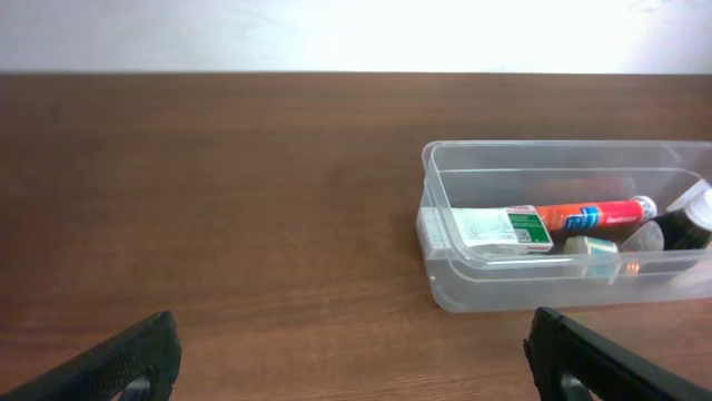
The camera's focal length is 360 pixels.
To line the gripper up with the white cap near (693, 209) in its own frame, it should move 28 cm to the right and 6 cm down.
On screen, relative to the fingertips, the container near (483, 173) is higher.
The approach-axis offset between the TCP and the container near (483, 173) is 27 cm.
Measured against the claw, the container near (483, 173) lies right.
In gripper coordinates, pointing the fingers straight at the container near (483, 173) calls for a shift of 13 cm to the right and 6 cm down.
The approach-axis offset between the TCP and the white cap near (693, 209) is 19 cm.
